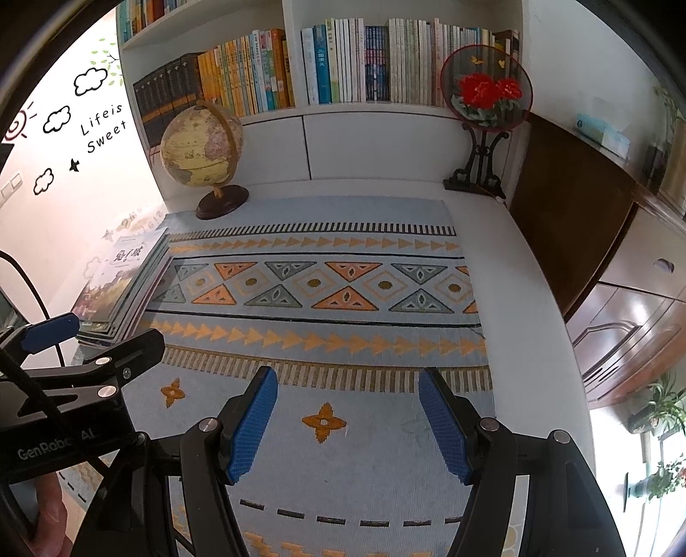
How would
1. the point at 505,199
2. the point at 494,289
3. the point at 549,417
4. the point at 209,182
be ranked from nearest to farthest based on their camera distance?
the point at 549,417 < the point at 494,289 < the point at 209,182 < the point at 505,199

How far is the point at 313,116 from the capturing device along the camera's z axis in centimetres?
47.5

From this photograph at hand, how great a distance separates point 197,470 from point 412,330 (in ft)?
0.944

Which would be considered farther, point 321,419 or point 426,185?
point 426,185

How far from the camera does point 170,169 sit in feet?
1.285

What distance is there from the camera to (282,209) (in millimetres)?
511

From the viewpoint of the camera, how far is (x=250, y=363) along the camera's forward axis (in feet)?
0.975

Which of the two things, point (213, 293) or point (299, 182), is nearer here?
point (213, 293)

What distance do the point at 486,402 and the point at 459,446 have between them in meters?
0.226

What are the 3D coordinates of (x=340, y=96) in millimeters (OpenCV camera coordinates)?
(-13, -471, 466)

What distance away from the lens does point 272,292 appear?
36.6cm

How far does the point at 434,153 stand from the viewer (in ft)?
1.670

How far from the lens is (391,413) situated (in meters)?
0.252

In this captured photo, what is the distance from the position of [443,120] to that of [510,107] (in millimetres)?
158

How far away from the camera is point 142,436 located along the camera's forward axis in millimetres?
62

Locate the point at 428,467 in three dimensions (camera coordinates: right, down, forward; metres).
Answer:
(0.079, 0.158, 0.212)

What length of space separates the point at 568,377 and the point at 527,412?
0.093 m
